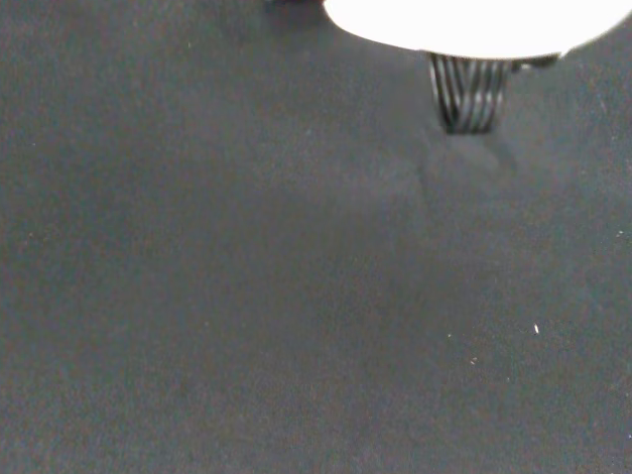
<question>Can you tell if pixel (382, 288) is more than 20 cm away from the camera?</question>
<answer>Yes</answer>
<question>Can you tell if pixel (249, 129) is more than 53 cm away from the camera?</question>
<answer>No</answer>
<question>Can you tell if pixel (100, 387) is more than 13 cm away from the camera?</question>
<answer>Yes</answer>
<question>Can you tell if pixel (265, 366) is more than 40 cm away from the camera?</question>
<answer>No</answer>
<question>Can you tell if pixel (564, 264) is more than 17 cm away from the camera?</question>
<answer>Yes</answer>
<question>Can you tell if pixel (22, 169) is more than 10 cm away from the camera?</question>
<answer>Yes</answer>
